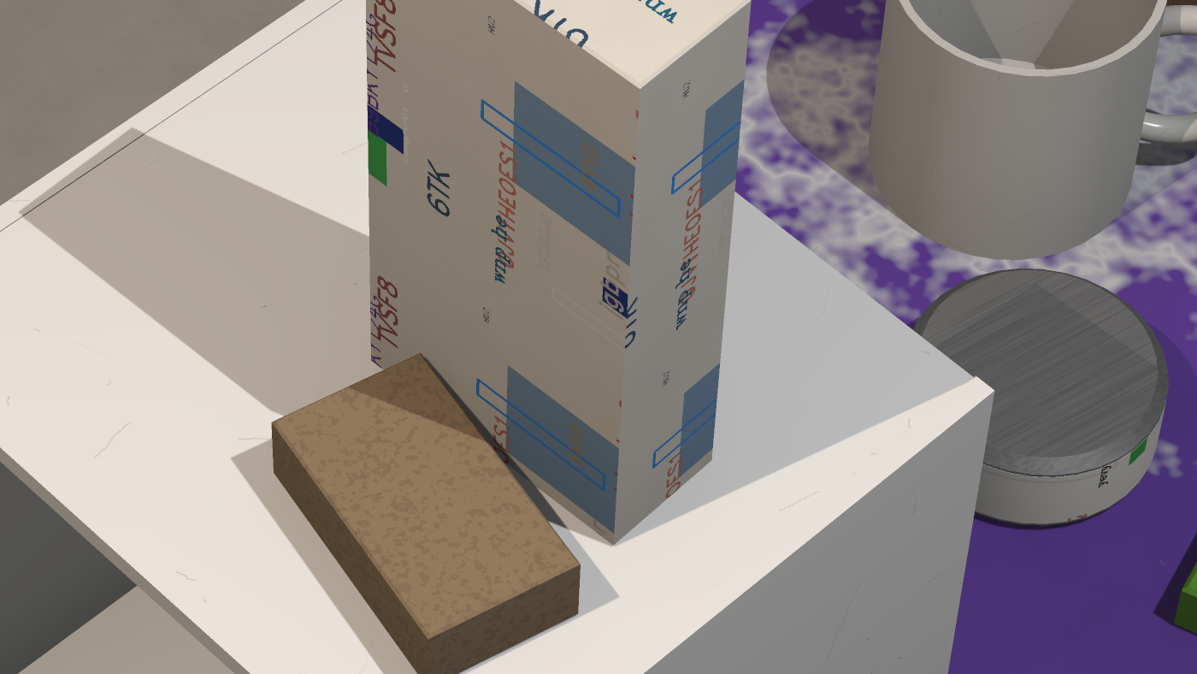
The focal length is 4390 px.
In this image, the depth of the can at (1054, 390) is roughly 1407 millimeters.
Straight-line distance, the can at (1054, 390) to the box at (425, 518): 344 millimeters.
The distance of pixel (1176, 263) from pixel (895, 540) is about 324 millimeters.
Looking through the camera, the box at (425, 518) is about 1123 millimeters away.
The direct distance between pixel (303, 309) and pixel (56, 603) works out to 201 millimeters.
